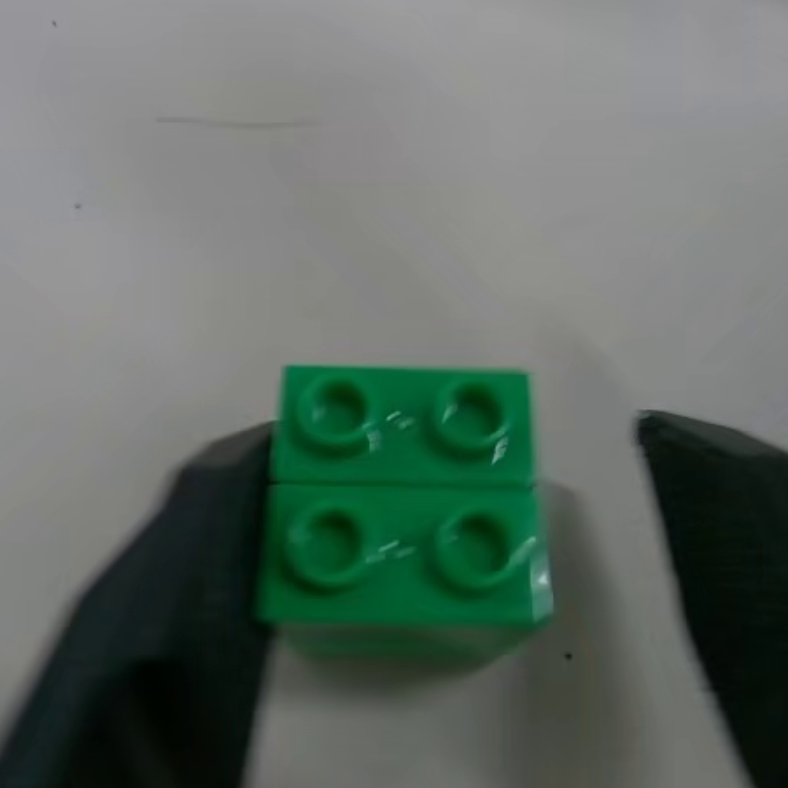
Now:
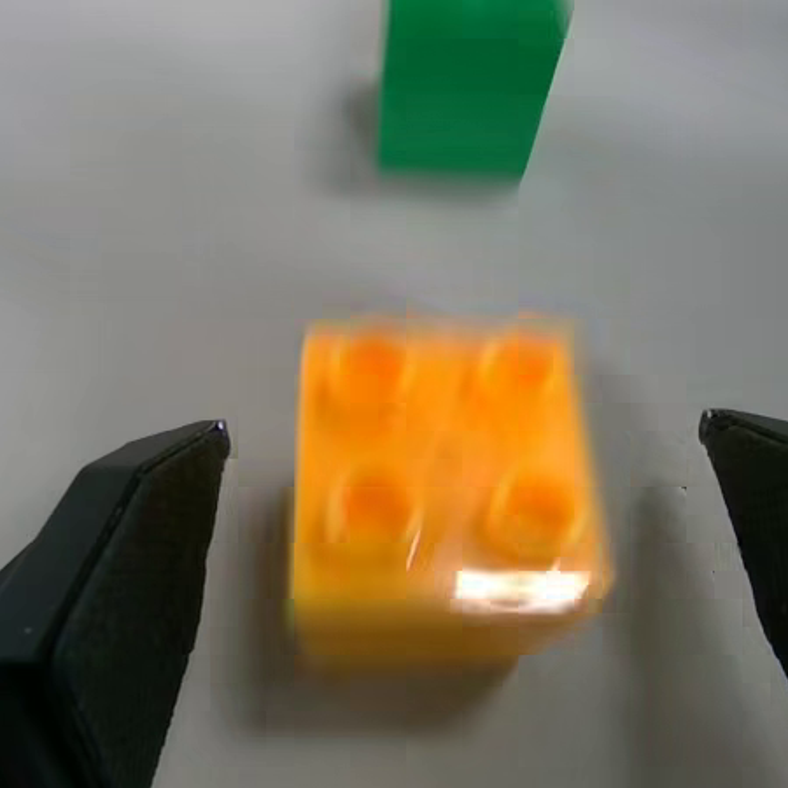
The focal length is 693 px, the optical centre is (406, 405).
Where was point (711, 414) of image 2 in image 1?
on the gripper
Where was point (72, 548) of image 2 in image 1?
on the gripper
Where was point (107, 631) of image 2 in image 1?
on the gripper
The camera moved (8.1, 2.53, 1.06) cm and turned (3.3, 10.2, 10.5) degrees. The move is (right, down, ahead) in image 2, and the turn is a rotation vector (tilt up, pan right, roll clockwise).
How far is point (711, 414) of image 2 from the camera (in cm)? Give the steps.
In image 1: it moves with the camera, so can't triangulate
Estimated depth: about 10.0 cm
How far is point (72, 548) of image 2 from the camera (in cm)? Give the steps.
In image 1: it moves with the camera, so can't triangulate
Estimated depth: about 6.3 cm
